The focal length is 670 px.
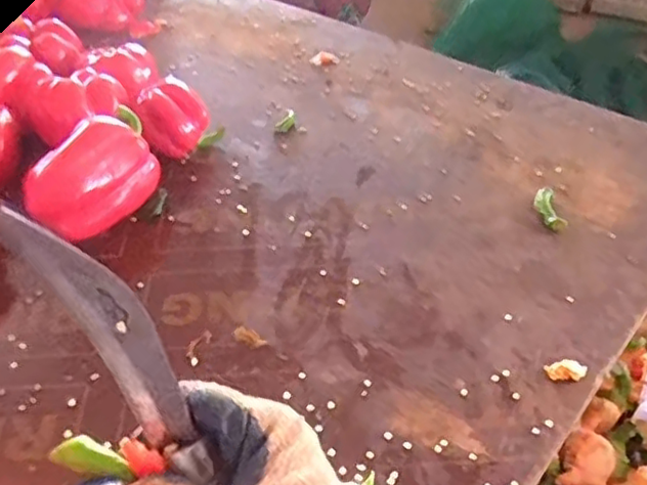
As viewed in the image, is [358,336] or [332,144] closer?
[358,336]

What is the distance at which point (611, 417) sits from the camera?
529mm

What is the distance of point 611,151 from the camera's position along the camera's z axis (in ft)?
2.091

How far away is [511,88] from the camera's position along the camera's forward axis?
2.337 ft

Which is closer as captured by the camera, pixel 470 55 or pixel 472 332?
pixel 472 332

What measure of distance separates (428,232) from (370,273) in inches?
2.70

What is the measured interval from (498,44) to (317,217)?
78.6cm

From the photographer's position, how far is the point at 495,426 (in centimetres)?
42.1

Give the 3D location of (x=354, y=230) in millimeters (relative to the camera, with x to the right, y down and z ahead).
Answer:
(26, -10, 549)

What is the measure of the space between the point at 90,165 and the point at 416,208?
26.5 centimetres

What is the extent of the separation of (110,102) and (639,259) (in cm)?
45.9

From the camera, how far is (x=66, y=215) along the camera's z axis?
51.3 centimetres

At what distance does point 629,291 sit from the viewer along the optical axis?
498 mm

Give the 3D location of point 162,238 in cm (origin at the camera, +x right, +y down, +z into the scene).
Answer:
(-13.1, -0.3, 54.8)

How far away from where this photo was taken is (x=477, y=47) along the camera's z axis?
4.111 feet

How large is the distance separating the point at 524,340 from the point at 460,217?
0.437ft

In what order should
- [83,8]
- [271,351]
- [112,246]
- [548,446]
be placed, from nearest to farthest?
[548,446] → [271,351] → [112,246] → [83,8]

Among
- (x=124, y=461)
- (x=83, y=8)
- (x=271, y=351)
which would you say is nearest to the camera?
(x=124, y=461)

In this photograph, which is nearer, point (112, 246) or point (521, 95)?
point (112, 246)

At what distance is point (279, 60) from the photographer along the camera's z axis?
76.9 cm

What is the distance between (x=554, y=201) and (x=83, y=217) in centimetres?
38.3

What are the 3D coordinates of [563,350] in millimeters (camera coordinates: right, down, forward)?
(163, 74, 458)

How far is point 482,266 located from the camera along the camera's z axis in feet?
1.695
